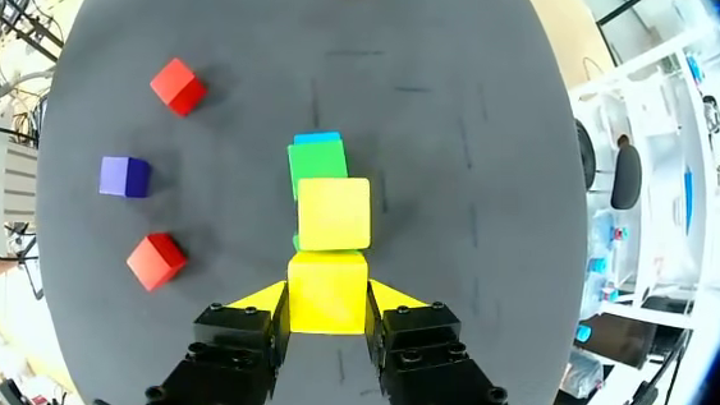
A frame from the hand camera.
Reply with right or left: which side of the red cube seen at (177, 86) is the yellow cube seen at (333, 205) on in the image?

Right.

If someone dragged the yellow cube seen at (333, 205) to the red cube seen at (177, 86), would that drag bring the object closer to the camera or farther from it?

Farther.

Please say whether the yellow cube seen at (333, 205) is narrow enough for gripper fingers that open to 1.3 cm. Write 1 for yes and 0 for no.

0

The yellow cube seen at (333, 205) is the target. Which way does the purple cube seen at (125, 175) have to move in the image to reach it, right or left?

Right.

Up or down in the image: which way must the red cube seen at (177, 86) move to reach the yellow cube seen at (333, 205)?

Down.

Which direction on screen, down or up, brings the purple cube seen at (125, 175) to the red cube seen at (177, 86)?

Up.

